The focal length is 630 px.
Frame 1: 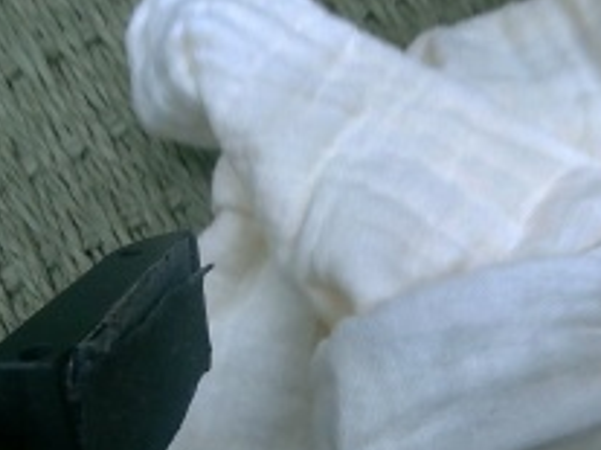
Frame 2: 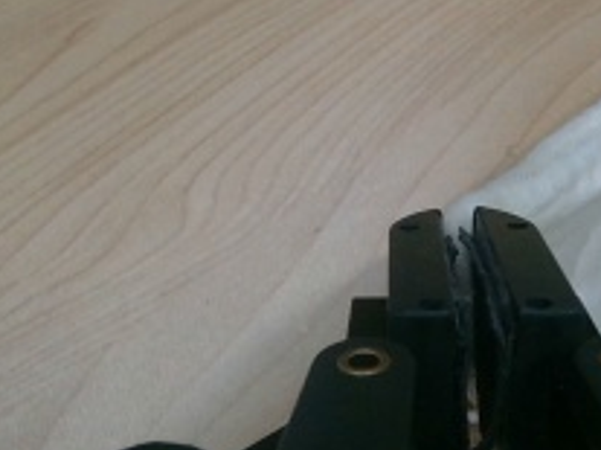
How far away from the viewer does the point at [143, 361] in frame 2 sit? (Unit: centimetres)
Around 16.2 cm.
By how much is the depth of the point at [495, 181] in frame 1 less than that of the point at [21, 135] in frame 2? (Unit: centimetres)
8.3 cm.
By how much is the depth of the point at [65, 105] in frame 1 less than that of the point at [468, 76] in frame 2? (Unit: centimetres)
2.8 cm.
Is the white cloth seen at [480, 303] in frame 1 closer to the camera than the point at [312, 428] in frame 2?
No.
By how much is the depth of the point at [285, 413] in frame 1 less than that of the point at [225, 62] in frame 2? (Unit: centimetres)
8.3 cm.
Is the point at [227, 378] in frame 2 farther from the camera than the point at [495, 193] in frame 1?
Yes.
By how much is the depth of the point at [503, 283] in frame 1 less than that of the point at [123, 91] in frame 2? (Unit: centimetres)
10.8 cm.
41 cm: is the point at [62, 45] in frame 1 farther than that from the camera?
No.
